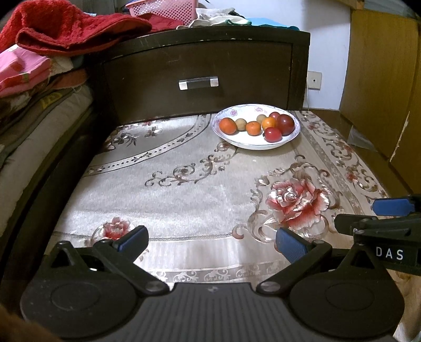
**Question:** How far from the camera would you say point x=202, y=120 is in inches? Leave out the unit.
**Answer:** 17.9

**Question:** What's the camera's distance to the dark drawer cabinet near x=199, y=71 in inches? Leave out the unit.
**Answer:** 15.6

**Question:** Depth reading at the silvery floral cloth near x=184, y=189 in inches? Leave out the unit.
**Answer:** 12.0

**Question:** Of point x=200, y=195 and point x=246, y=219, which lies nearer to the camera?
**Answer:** point x=246, y=219

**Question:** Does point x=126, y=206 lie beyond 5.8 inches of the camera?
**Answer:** yes

